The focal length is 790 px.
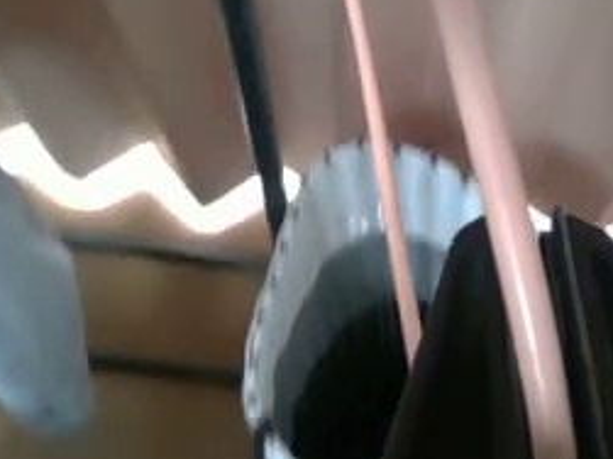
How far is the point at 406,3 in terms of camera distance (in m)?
0.765

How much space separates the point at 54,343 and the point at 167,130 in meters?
0.351

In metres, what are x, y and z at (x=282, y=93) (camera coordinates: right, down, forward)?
(-0.022, -0.157, 0.974)

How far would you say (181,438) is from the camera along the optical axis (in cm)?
111.6

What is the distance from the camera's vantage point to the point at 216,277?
3.885 feet

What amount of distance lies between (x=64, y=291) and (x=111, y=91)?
365 mm

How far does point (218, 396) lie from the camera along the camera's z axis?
1131 millimetres

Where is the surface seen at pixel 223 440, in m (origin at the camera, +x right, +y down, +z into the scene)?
(-0.106, 0.287, 1.112)

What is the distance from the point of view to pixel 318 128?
40.52 inches

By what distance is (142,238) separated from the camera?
120.6 centimetres

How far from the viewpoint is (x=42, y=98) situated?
106.8 cm

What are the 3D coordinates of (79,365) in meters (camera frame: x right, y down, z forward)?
(-0.217, 0.136, 0.846)

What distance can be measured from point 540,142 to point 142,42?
0.480 m

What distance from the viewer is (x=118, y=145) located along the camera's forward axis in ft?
3.901

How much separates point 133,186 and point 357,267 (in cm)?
45.9

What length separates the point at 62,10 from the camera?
3.029 ft
